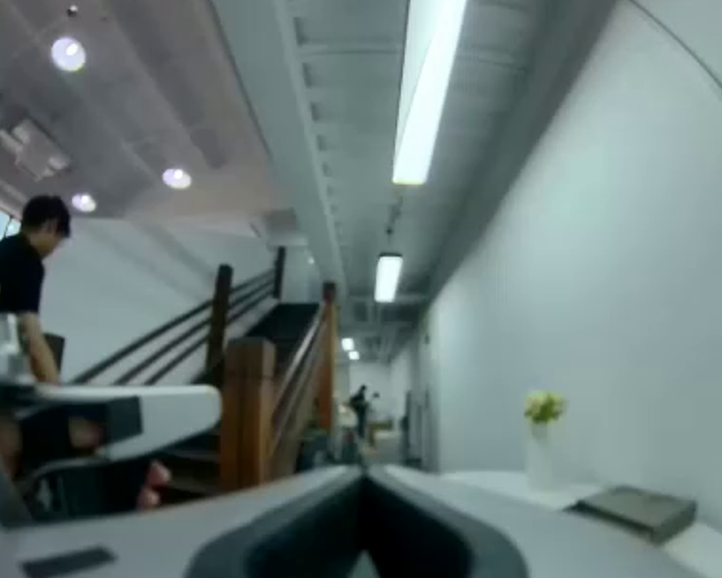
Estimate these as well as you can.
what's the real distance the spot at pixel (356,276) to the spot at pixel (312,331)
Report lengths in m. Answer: I'd say 1.692 m.
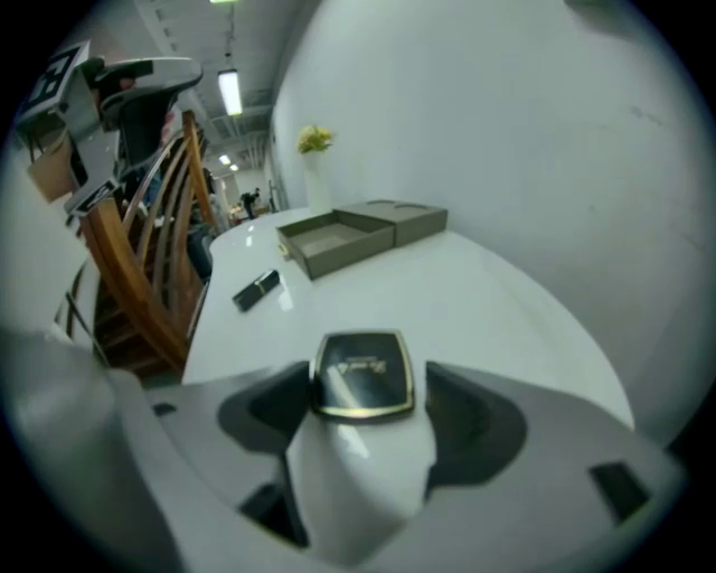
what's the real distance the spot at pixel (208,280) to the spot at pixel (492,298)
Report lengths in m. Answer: I'd say 2.500 m.
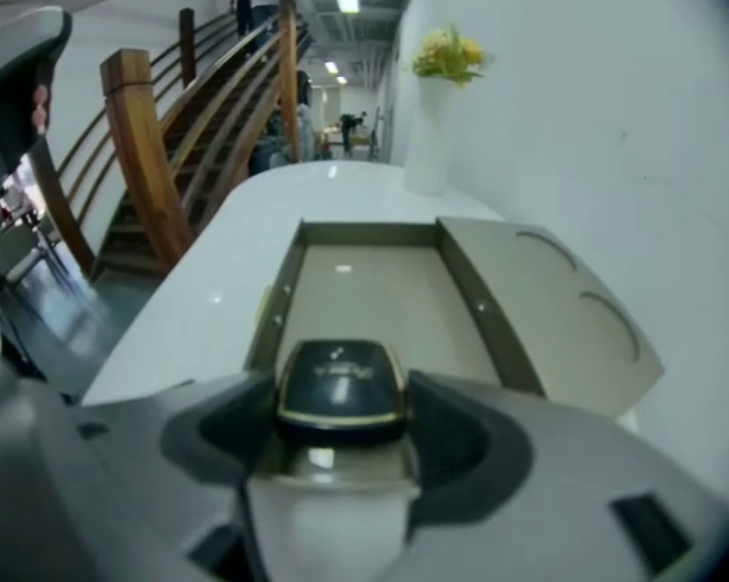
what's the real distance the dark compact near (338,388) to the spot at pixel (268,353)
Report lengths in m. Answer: I'd say 0.072 m.
